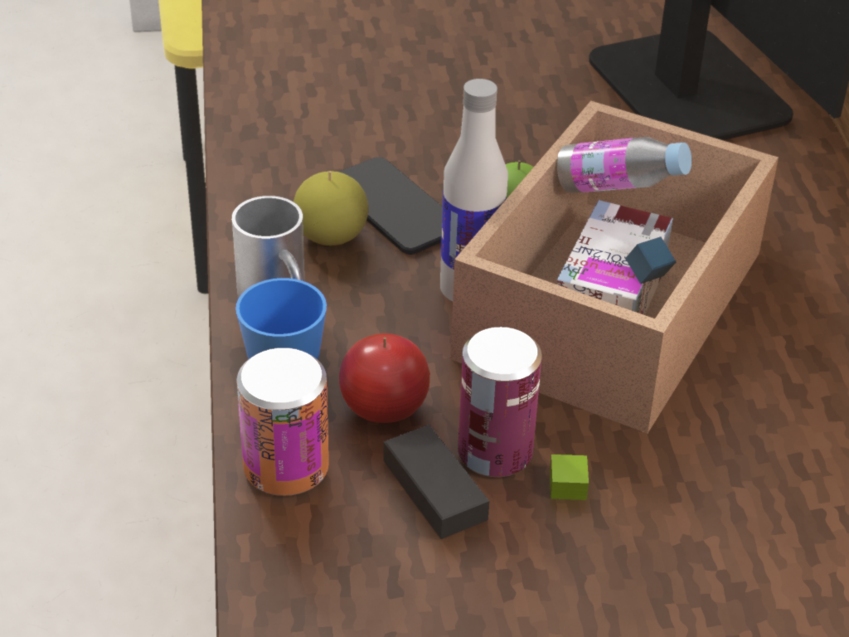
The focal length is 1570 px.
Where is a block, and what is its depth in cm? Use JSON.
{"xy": [569, 477], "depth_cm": 134.1}
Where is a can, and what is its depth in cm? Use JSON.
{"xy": [283, 421], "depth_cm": 128.4}
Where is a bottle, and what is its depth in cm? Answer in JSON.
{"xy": [620, 164], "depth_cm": 148.8}
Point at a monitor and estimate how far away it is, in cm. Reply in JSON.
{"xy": [721, 75], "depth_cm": 185.6}
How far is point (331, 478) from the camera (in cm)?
136.3
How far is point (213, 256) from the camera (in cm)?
159.3
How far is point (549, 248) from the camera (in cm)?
160.1
